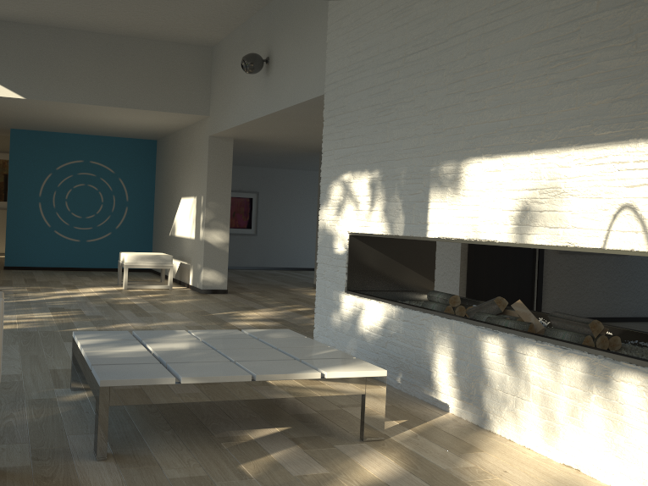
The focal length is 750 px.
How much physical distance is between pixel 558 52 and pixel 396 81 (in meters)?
1.42

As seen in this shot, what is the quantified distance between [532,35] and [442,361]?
5.48ft

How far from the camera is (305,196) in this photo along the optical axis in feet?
47.9

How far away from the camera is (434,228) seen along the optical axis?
404 centimetres

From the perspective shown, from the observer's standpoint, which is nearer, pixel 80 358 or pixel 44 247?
pixel 80 358

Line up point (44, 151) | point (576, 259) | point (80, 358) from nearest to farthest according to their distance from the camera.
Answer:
1. point (80, 358)
2. point (576, 259)
3. point (44, 151)

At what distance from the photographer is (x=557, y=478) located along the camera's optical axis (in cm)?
292

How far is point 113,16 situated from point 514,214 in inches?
232

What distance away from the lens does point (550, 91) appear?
3.23m

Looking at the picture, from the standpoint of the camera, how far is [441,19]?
4.04 meters

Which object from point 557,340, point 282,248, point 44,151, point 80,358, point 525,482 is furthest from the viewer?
point 282,248

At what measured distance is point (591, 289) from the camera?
8.17m

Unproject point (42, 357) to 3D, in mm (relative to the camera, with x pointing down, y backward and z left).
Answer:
(732, -4745, 1794)

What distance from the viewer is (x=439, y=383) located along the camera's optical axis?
3967 mm

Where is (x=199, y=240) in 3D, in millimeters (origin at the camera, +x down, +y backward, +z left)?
(-27, -9455, 1578)

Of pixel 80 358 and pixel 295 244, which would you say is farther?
pixel 295 244

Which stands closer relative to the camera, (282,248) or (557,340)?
(557,340)

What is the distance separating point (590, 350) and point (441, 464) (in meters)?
0.74

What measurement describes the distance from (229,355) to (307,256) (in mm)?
11203

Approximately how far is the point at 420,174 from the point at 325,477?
1.95 metres

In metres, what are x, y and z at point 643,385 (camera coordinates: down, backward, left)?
(0.51, -2.73, -1.13)

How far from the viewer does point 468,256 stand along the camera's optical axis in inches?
296

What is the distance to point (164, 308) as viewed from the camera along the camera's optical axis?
759 cm
